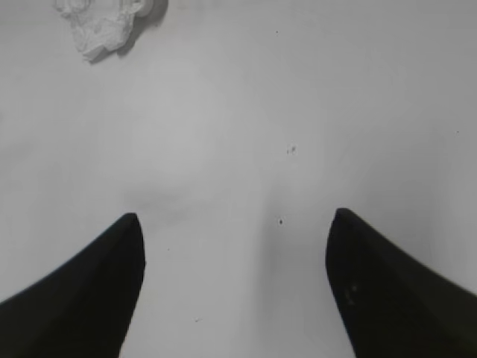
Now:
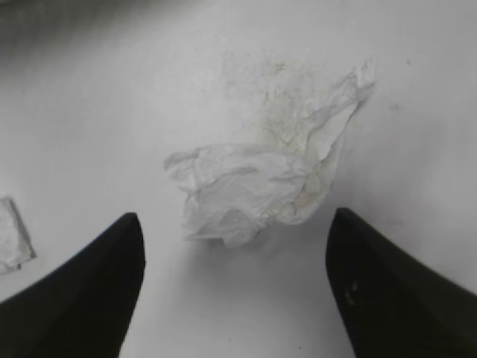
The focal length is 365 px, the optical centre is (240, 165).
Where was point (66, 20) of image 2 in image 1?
out of view
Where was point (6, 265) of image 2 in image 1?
out of view
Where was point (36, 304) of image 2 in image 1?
on the gripper
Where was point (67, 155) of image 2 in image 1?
[4, 41]
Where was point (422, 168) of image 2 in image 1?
out of view
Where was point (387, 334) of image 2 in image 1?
on the gripper
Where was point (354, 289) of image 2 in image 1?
on the gripper
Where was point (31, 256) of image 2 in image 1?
out of view
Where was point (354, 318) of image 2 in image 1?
on the gripper
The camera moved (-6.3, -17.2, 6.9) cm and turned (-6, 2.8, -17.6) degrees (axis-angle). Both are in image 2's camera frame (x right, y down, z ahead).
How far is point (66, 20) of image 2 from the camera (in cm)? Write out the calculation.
Match in image 1: out of view, so can't triangulate
Depth: about 18.6 cm
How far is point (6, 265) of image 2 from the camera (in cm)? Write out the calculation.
Match in image 1: out of view, so can't triangulate
Depth: about 19.8 cm
